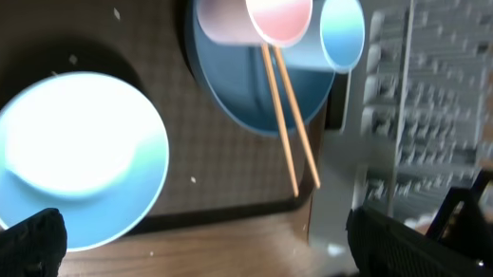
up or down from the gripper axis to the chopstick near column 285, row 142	down
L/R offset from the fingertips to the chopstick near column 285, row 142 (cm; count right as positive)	7.8
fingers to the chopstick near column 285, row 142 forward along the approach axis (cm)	18.4
